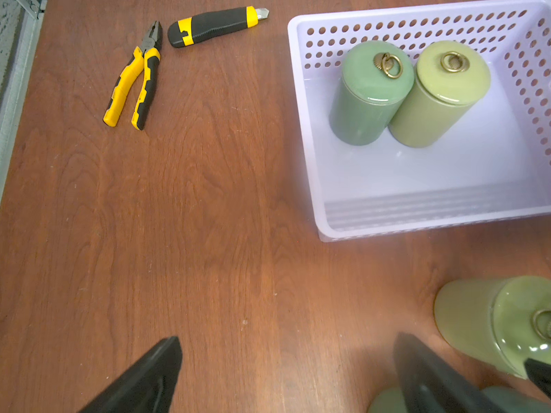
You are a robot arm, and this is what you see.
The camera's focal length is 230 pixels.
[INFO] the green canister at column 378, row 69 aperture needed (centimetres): 7
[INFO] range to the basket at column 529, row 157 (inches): 13
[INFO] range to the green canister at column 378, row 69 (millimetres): 245
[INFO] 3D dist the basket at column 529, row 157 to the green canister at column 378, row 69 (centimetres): 26
